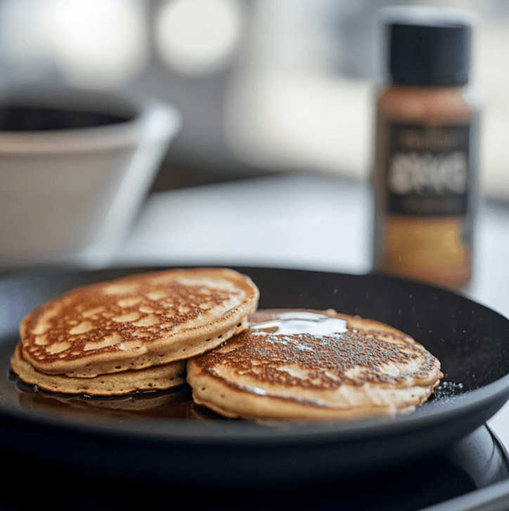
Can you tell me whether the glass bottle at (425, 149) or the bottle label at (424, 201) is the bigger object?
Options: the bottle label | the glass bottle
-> the glass bottle
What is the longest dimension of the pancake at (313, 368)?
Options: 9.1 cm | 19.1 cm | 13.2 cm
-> 9.1 cm
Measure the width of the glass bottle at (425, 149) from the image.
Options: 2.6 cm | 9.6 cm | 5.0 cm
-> 5.0 cm
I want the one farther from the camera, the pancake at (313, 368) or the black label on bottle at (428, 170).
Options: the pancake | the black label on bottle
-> the black label on bottle
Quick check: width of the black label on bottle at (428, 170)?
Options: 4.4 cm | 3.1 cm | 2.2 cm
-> 4.4 cm
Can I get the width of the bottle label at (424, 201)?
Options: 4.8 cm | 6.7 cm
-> 4.8 cm
